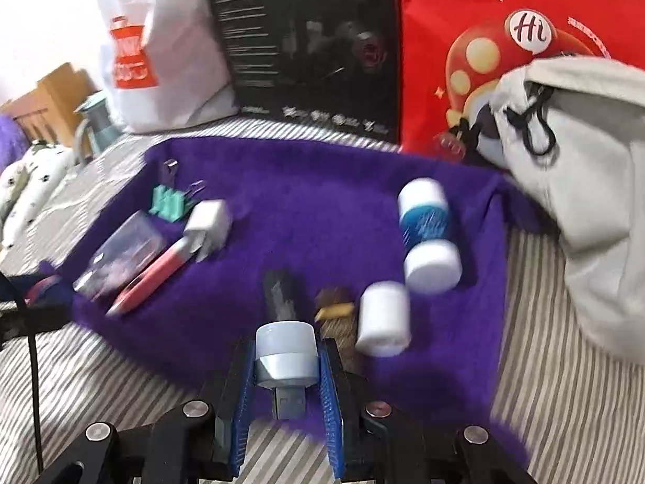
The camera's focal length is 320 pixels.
Operator: How much is the width of the white roll at pixel (383,335)? Reply in plain English.
Robot: My estimate is 2.9 cm.
Operator: At what distance from the camera does the purple towel at pixel (313,210) appear? Reply in plain English.
Robot: I'd say 26.1 cm.
Operator: Give me the longest visible dimension of the white roll at pixel (383,335). Reply in plain English.
Robot: around 4.4 cm
